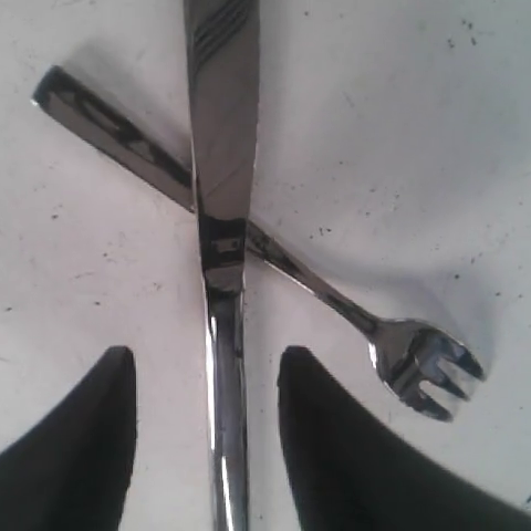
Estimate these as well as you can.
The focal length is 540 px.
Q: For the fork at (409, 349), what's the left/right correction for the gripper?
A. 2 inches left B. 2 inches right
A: B.
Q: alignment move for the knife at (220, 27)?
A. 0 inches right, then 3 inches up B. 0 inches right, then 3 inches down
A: A.
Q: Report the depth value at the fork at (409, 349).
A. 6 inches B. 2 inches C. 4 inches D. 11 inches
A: A.
